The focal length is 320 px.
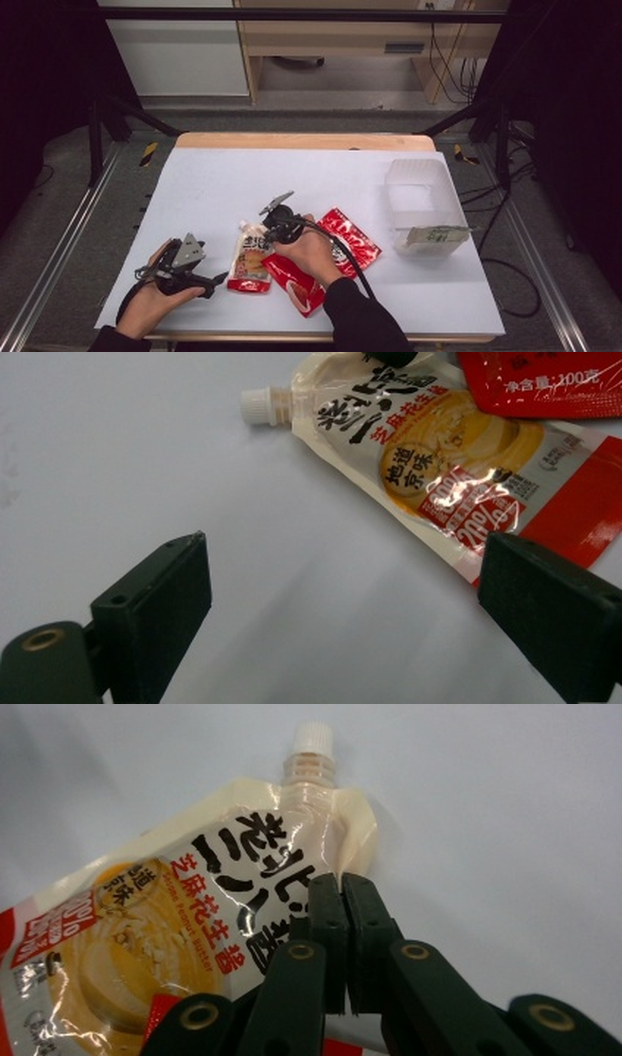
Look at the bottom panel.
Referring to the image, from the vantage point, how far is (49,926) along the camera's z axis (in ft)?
0.362

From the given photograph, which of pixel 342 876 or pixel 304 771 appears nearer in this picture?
pixel 342 876

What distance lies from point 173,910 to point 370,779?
0.313 ft

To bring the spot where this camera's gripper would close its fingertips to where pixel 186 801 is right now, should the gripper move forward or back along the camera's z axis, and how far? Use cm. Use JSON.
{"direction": "forward", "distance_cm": 3.0}

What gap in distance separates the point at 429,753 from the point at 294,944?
0.114 metres

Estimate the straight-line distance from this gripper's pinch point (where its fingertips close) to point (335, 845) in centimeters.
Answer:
1.9

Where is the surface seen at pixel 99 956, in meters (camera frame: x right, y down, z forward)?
(-0.068, 0.025, 0.101)

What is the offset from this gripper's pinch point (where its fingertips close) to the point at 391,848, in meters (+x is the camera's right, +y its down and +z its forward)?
(0.023, -0.019, 0.014)

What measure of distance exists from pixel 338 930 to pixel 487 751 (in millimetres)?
118

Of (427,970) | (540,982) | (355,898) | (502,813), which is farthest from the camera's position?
(502,813)

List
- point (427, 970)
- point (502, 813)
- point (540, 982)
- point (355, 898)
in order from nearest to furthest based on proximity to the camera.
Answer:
point (427, 970) → point (355, 898) → point (540, 982) → point (502, 813)

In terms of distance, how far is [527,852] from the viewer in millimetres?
121

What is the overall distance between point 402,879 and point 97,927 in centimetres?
10.9

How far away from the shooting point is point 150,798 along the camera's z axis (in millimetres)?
145

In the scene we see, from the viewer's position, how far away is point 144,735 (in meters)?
0.159

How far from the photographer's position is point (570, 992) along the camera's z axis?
0.103 metres

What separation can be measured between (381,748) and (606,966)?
117 mm

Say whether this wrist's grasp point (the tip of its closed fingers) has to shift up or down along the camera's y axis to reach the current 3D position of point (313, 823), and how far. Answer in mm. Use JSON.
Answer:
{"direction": "up", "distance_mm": 28}

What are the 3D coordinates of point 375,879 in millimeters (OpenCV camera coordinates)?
(25, 0, 120)

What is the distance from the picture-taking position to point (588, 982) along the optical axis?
104 mm

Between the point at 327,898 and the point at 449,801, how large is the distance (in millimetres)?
79

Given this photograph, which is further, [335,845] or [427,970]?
[335,845]

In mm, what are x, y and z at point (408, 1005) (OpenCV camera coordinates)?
(18, 23, 58)

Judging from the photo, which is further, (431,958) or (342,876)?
(342,876)

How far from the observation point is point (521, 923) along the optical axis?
4.42 inches

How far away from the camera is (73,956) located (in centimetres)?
10.2

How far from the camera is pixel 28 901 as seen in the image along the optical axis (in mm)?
123
